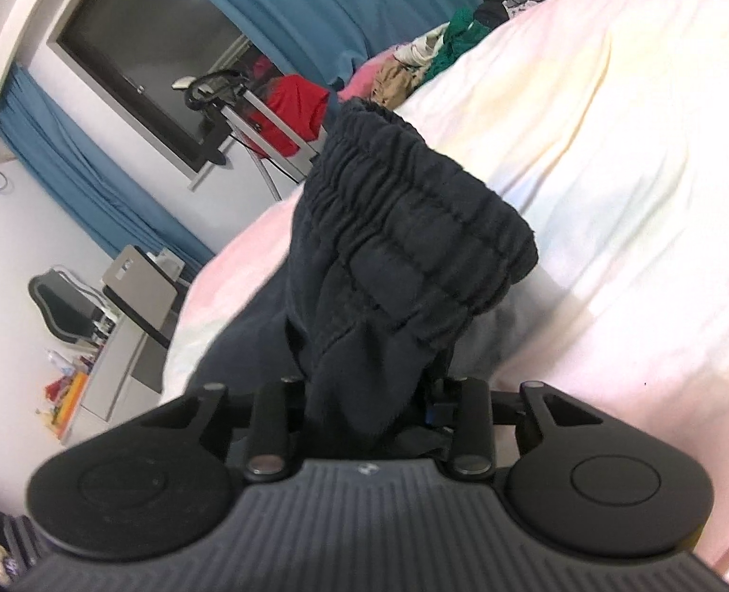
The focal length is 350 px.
**Could you figure out which of the surface at (131, 367) and the surface at (101, 406) is farther away? Format: JSON**
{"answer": "surface at (131, 367)"}

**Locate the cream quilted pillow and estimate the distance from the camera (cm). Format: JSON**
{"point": null, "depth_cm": null}

